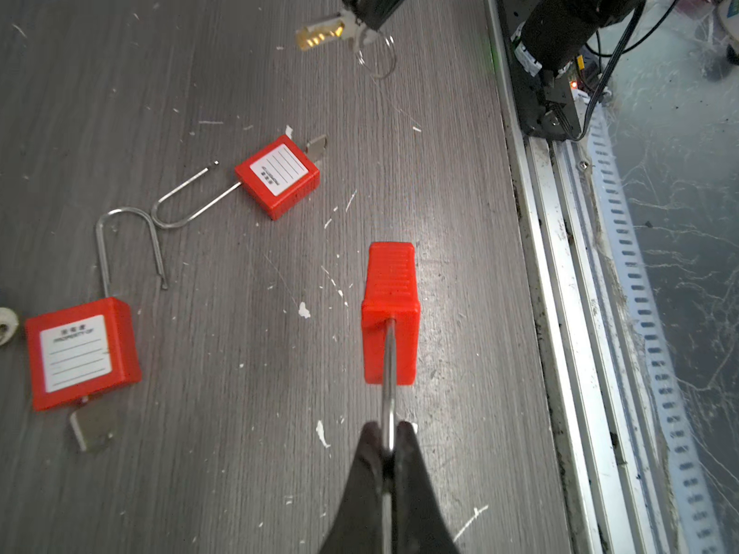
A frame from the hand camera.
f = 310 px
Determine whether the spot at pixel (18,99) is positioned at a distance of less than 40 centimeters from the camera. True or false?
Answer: True.
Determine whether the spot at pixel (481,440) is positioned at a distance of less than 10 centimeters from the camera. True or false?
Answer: False.
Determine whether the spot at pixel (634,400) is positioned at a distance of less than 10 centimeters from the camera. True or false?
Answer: False.
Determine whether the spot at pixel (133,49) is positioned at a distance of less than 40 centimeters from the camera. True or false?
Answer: True.
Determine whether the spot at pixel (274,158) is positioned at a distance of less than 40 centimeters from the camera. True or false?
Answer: True.
